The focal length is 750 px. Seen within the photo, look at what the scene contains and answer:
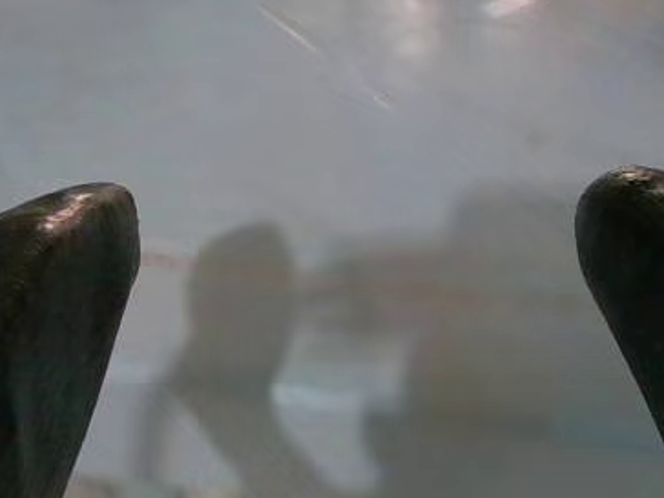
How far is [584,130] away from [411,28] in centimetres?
8.0

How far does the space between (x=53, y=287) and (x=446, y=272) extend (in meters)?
0.11

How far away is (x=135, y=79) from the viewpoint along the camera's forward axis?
22.9cm

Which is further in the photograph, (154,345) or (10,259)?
(154,345)

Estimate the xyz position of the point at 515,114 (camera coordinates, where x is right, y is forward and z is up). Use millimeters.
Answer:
(55, 223, 41)

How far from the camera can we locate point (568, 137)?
0.701 ft

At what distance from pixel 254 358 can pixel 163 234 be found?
4.2 centimetres

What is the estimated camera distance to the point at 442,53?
25.1 cm

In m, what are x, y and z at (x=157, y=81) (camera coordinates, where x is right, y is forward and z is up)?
(-0.055, 0.229, 0.053)

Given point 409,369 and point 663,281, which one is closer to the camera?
point 663,281

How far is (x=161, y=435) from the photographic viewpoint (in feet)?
0.51

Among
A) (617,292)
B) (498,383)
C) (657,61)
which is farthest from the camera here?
(657,61)

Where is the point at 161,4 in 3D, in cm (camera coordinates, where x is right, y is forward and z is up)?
(-6.4, 27.1, 9.2)

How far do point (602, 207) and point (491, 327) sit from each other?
2.69 inches

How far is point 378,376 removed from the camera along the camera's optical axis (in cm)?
15.4

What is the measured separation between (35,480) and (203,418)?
0.269ft

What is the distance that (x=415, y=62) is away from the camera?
0.25m

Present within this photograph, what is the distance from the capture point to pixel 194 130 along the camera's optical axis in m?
0.21

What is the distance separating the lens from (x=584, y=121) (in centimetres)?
22.1

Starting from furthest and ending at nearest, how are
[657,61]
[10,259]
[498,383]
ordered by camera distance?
1. [657,61]
2. [498,383]
3. [10,259]

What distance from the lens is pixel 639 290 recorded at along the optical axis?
8.8 cm

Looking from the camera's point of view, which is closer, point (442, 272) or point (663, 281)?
point (663, 281)

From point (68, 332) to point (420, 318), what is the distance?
0.10 metres
